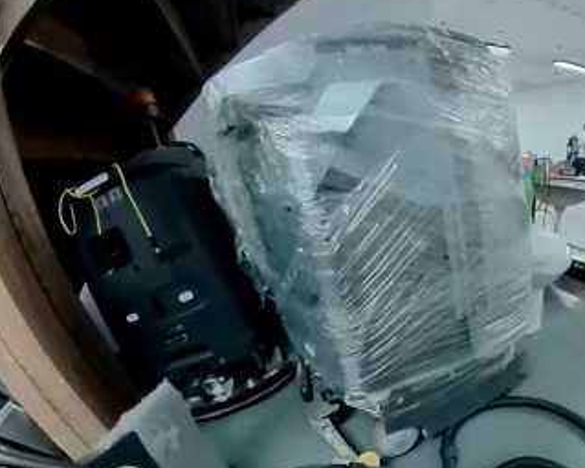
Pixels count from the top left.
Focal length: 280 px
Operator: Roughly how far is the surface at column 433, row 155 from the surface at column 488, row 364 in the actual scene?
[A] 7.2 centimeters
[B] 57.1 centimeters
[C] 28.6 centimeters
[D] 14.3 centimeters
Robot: B
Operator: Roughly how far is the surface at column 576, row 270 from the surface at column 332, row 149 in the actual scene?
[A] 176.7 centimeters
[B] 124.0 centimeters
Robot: A
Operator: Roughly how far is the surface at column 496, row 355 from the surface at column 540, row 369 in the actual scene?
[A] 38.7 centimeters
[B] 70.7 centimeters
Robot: A
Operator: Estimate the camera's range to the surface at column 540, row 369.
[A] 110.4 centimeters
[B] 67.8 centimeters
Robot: B
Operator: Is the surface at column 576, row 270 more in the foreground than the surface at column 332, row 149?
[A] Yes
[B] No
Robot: B
